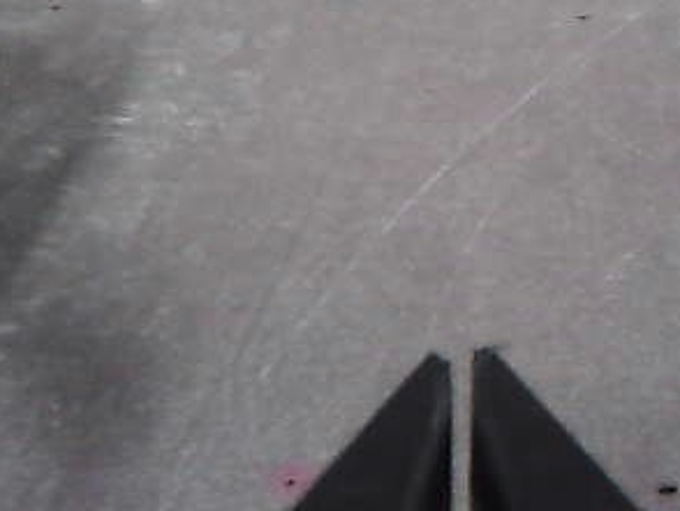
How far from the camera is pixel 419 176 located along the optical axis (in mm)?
355

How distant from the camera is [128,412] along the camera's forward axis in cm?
28.1

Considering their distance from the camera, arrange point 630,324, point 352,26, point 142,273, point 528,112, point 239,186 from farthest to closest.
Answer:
point 352,26
point 528,112
point 239,186
point 142,273
point 630,324

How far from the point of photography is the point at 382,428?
10.3 cm

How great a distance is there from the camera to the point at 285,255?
326 mm

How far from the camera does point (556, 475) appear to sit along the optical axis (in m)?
0.092

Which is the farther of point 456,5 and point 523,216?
point 456,5

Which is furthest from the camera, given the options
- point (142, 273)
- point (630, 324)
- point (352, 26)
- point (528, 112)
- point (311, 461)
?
point (352, 26)

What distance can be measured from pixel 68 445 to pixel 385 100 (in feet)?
0.584

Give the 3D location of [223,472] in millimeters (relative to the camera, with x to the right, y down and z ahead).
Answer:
(-28, 52, 265)

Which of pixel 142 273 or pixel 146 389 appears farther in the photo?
pixel 142 273

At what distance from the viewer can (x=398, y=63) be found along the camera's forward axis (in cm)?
41.3

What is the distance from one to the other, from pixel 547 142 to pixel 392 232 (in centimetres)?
7.6

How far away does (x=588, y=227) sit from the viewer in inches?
13.02

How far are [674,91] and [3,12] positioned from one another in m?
0.281

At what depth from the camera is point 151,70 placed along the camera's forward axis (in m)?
0.412

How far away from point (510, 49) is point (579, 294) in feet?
0.486

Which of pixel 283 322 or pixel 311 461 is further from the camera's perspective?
pixel 283 322

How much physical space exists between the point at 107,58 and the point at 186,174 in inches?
3.51

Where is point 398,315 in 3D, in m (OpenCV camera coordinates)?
(0.017, 0.017, 0.303)

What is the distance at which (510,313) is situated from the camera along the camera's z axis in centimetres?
30.2

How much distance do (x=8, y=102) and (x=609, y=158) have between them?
0.722 feet

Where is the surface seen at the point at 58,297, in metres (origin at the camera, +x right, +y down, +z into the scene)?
(-0.080, 0.011, 0.314)
